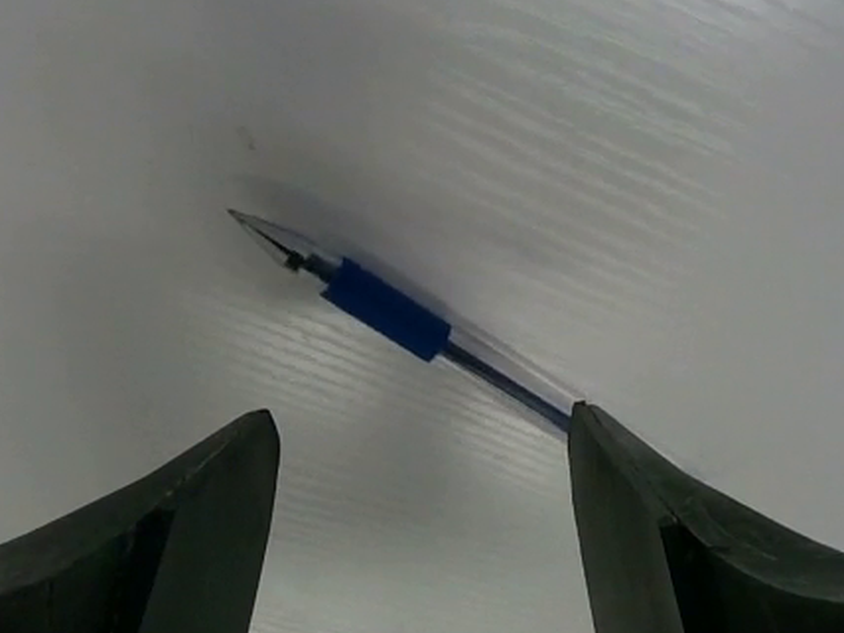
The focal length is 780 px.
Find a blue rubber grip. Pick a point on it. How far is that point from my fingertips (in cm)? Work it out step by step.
Where the fingertips would meet: at (422, 422), depth ≈ 14.9 cm
Blue rubber grip: at (355, 290), depth ≈ 17.4 cm
Ahead = object depth - fingertip depth = 17.4 - 14.9 = 2.5 cm
Right of the fingertips ≈ -1.6 cm
Down from the fingertips ≈ -2.6 cm
Straight-line distance = √(ahead² + right² + down²) = √(2.5² + (-1.6)² + (-2.6)²) = 3.9 cm
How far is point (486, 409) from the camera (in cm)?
19.5
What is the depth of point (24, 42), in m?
0.153
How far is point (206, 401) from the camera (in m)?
0.189
